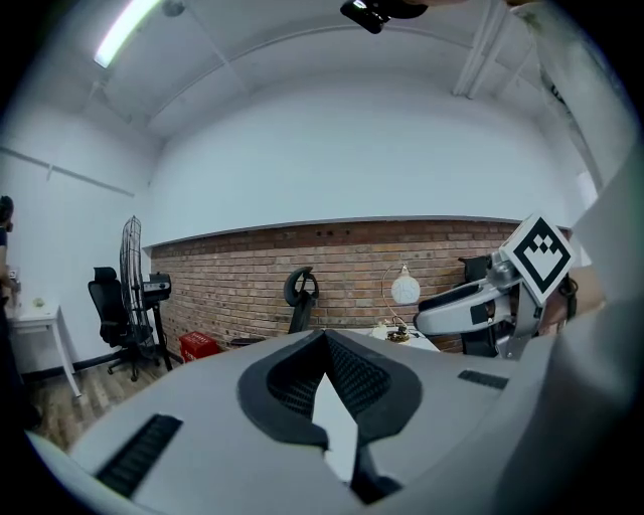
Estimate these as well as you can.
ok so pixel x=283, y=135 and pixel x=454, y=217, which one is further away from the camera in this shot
pixel x=283, y=135
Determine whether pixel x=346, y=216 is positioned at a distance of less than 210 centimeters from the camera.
Yep
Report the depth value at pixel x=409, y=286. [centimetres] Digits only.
61.8
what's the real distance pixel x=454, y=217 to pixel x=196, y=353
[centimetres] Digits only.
213.3
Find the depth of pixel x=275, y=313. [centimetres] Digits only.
103.6
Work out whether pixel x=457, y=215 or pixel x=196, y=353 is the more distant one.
pixel x=196, y=353
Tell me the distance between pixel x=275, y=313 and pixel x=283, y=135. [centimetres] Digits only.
134.0
